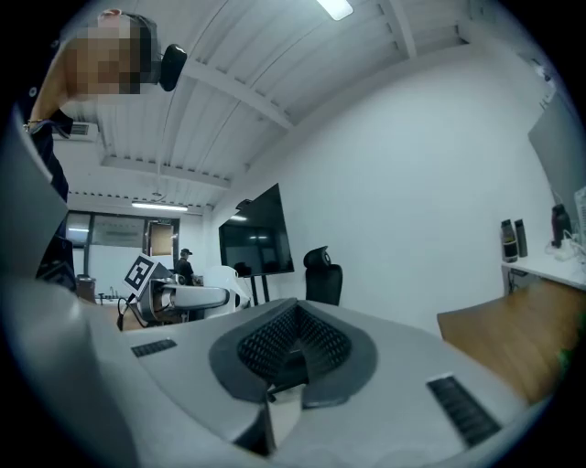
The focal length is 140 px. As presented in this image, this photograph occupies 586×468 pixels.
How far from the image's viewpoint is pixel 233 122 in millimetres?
1447

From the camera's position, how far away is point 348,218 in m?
1.075

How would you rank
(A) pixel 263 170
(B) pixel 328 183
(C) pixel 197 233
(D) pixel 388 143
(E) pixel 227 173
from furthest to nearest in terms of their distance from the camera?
(C) pixel 197 233
(E) pixel 227 173
(A) pixel 263 170
(B) pixel 328 183
(D) pixel 388 143

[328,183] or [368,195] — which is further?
[328,183]

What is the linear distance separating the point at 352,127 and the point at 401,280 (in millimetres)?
1324

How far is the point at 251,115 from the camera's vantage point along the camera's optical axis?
1.402 m

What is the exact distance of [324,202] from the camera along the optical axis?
1.230m

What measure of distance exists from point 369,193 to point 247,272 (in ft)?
4.208

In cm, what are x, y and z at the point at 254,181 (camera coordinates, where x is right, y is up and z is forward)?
(-66.8, 78.5, 208.3)

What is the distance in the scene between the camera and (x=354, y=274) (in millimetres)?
1009

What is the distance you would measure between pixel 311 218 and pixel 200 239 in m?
3.639

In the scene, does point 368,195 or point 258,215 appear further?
point 258,215

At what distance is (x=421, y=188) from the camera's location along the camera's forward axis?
2.339 feet

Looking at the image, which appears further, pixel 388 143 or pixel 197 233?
pixel 197 233

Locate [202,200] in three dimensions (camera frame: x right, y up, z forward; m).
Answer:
(-2.503, 0.805, 3.259)

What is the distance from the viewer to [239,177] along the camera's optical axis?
8.147ft

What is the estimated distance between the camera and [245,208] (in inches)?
52.91

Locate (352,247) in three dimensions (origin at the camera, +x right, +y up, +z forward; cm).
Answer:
(44.4, -13.3, 104.4)

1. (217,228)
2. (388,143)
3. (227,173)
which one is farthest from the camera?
(217,228)

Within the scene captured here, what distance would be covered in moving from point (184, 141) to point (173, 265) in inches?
126.13

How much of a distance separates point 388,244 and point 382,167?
0.575 meters

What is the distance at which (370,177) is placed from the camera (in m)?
0.955

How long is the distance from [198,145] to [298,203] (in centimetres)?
181.6
